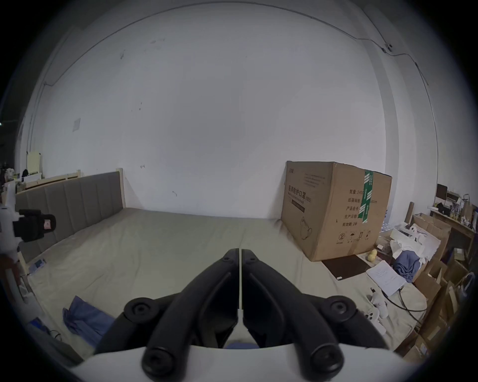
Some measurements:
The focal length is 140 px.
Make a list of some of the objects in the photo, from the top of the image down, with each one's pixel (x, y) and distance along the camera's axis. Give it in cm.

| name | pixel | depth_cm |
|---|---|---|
| large cardboard box | [331, 210] | 54.7 |
| dark brown flat board | [344, 267] | 51.1 |

